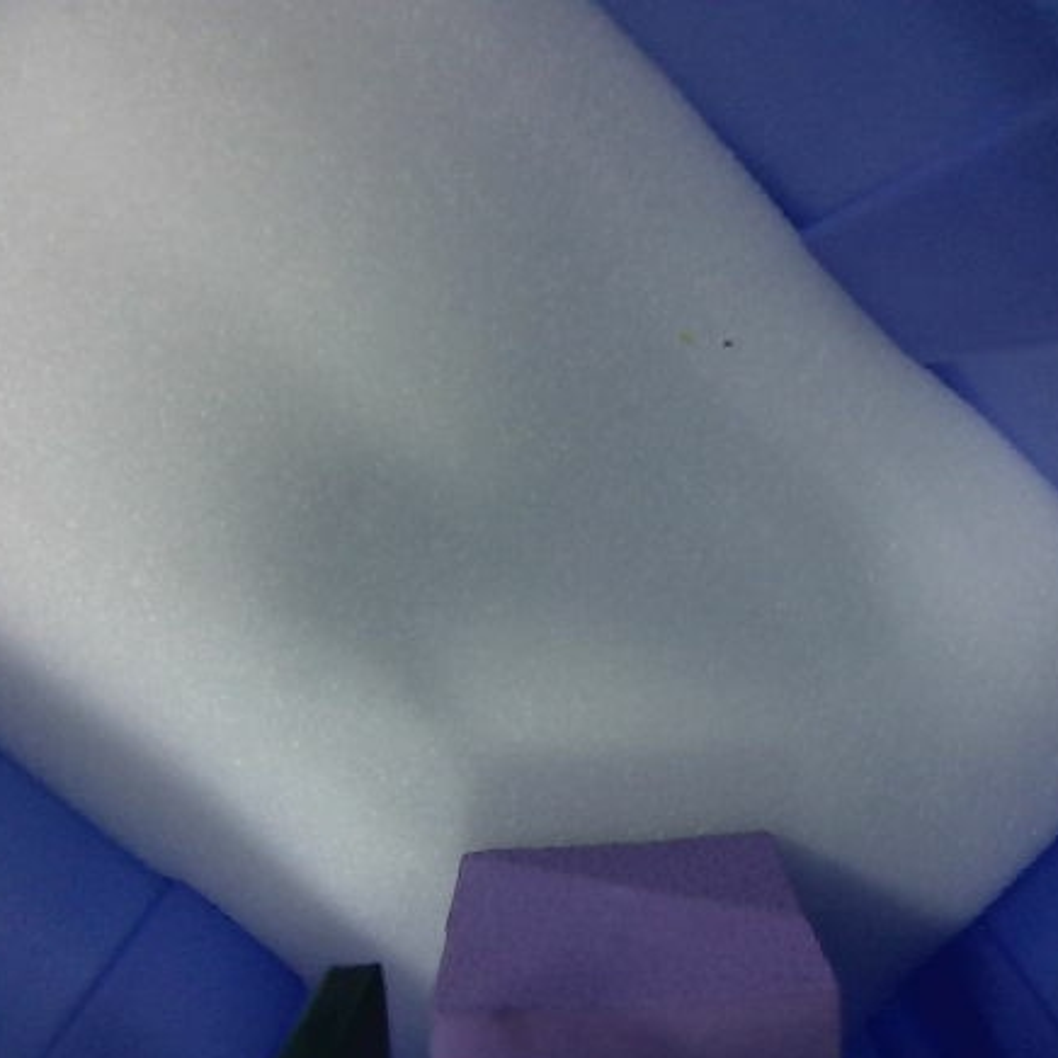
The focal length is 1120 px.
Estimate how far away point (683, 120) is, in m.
0.198
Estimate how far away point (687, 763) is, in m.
0.218
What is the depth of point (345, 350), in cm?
20.1
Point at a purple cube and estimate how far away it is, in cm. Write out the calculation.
Location: (644, 996)
Edges: (435, 1000), (838, 1000)
Apparent size = 838 − 435 = 403 px
Real size ≈ 5.8 cm
Distance from the camera = focal length × real size / apparent size = 1120 × 5.8 / 403 = 16.1 cm
